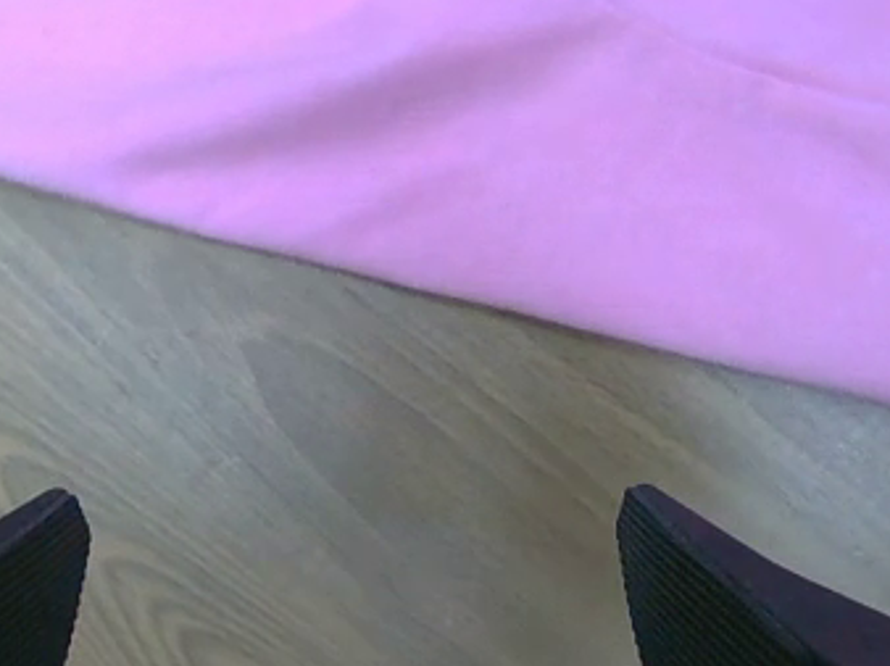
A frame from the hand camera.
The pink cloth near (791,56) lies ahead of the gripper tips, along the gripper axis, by 4.6 inches.
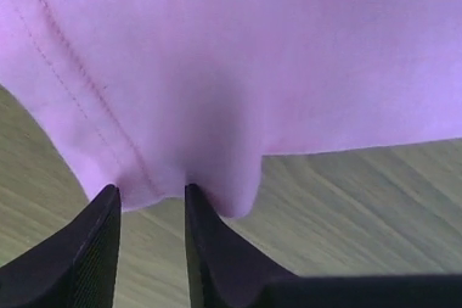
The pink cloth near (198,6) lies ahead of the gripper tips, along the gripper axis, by 0.6 inches.
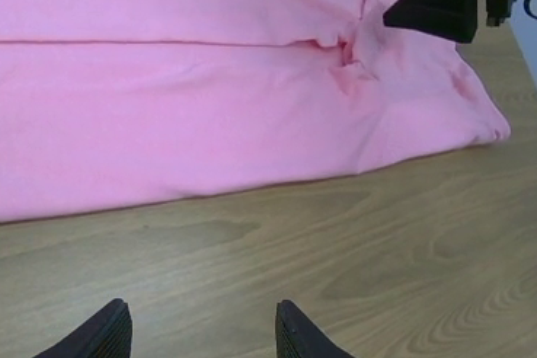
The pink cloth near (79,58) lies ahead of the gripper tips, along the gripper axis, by 9.6 inches.
